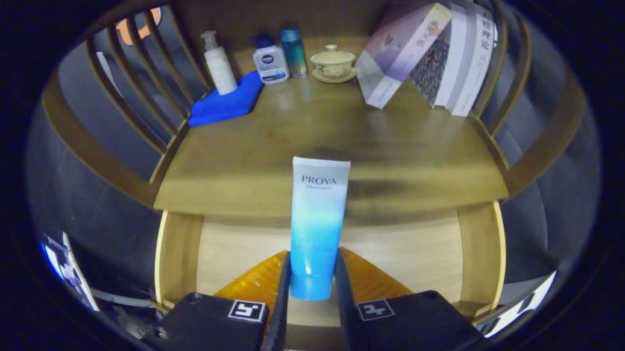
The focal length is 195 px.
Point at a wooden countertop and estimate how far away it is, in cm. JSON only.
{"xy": [395, 166], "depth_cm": 21.5}
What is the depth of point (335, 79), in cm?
31.7
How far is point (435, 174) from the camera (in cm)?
20.2
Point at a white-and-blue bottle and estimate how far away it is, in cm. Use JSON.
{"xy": [270, 60], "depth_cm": 30.0}
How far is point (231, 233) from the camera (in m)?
0.306
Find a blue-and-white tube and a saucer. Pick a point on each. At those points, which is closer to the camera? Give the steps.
Blue-and-white tube: at (317, 226), depth ≈ 11.6 cm
Saucer: at (334, 79), depth ≈ 31.7 cm
Depths: 11.6 < 31.7
Answer: blue-and-white tube
